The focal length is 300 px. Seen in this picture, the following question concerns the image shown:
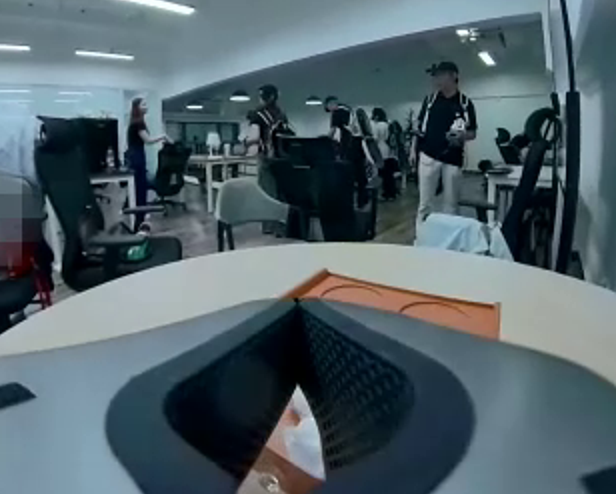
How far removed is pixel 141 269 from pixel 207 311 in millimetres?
1030

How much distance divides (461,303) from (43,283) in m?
1.648

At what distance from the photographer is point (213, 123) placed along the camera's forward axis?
5.267 m

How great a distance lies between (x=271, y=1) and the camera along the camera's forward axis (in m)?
3.408

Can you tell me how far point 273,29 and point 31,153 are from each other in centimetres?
381.0

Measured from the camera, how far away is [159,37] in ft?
14.982

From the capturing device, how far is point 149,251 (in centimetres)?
149.9

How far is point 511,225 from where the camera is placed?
1.201 m

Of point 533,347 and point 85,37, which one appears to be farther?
point 85,37

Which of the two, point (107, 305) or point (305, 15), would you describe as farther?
point (305, 15)

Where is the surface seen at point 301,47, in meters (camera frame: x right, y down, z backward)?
(-0.095, -2.626, -3.387)

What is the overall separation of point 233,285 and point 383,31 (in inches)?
128.40

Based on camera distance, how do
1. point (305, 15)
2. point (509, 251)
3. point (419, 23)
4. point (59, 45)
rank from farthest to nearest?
1. point (59, 45)
2. point (305, 15)
3. point (419, 23)
4. point (509, 251)

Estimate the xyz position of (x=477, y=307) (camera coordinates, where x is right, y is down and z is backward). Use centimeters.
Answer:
(20.7, 8.4, -36.3)

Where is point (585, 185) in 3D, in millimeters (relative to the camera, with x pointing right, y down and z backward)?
(2053, -298, -1759)

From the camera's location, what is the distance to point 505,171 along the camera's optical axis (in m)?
1.963

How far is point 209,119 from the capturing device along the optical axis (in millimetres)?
5230

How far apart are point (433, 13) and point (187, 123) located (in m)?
4.715

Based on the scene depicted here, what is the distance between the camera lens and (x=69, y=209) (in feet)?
3.797

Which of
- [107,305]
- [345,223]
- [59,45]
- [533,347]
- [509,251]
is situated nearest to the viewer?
[533,347]

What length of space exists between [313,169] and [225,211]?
562 millimetres

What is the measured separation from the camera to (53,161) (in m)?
1.088

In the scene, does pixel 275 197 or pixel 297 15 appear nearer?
pixel 275 197
